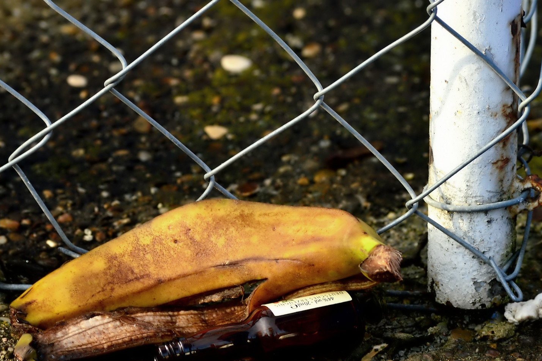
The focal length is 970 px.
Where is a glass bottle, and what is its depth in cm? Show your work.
Pixel: (278, 329)
Opposite edges: (156, 353), (361, 312)
Apparent size = sqrt((361 - 156)^2 + (353 - 312)^2) = 209 px
Physical size ≈ 9.3 cm
Distance from the camera = focal length * physical size / apparent size = 970 * 9.3 / 209 = 43.2 cm
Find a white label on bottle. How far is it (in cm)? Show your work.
Pixel: (307, 303)
Opposite edges: (263, 305), (351, 296)
Apparent size = sqrt((351 - 263)^2 + (305 - 296)^2) = 88 px
Physical size ≈ 4.0 cm
Distance from the camera = focal length * physical size / apparent size = 970 * 4.0 / 88 = 44.1 cm
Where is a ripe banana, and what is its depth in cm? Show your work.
Pixel: (212, 258)
Opposite edges: (10, 304), (377, 235)
Apparent size = sqrt((377 - 10)^2 + (304 - 235)^2) = 373 px
Physical size ≈ 17.3 cm
Distance from the camera = focal length * physical size / apparent size = 970 * 17.3 / 373 = 45.0 cm
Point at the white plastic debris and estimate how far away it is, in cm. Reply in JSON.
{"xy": [531, 307], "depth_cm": 47.1}
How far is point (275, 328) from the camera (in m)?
0.434
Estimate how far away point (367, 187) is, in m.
0.625
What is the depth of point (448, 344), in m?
0.463
